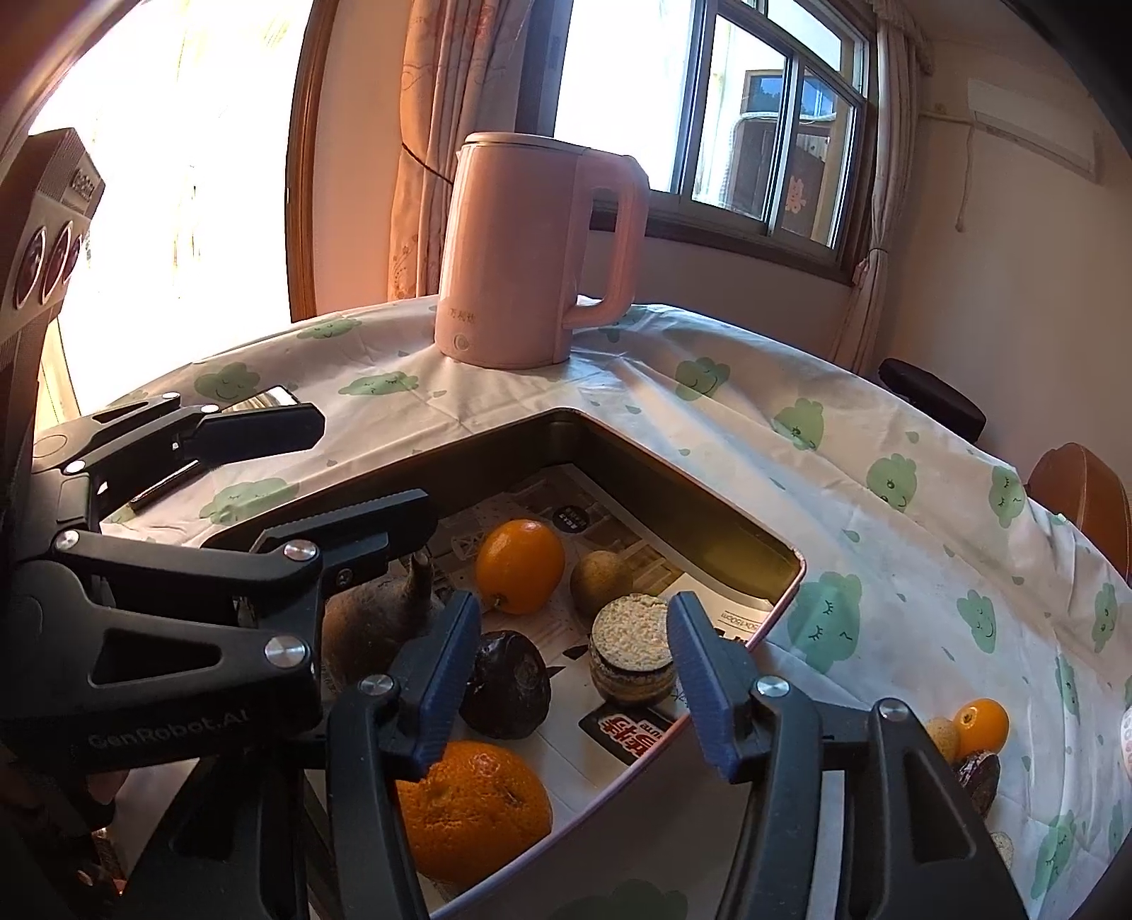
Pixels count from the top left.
> If the orange @ (521,563) gets picked up only if it is not farther from the camera than the pink jug, does the orange @ (521,563) get picked up?
yes
> Reading the picture as a north-up map, is the orange @ (521,563) further south than the dark cracked fruit @ (504,704)?
no
> For a close-range photo scan at the same distance, which of the orange @ (521,563) or the pink jug would take more shots to cover completely?
the pink jug
